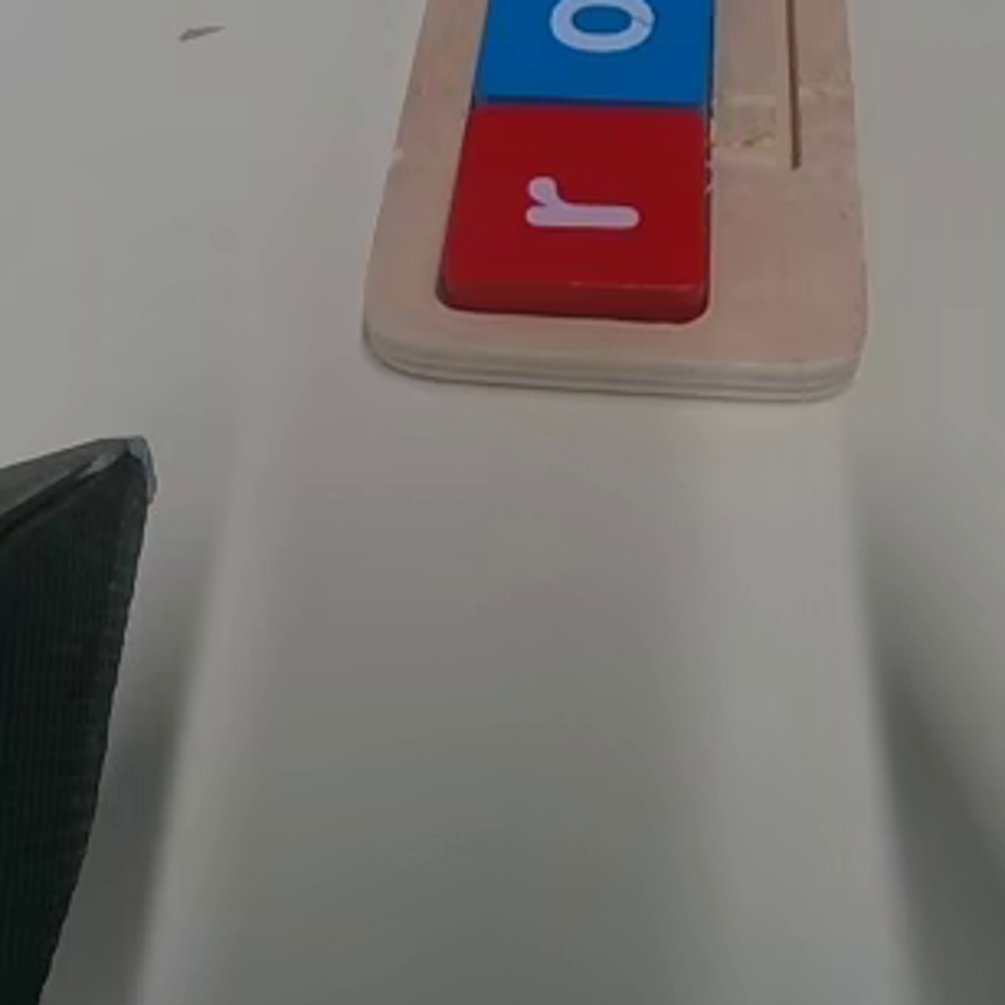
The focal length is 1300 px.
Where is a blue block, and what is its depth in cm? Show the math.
Position in the image: (587, 27)
Edge pixels: (484, 24), (713, 32)
Size in the image = √((713 - 484)² + (32 - 24)²) = 229 px
True size ≈ 3.2 cm
Distance from the camera = focal length × true size / size in the image = 1300 × 3.2 / 229 = 18.2 cm
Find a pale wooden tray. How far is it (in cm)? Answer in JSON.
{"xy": [784, 332], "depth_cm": 16.0}
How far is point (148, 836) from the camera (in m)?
0.135
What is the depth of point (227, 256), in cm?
17.9
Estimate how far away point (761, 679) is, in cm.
14.0
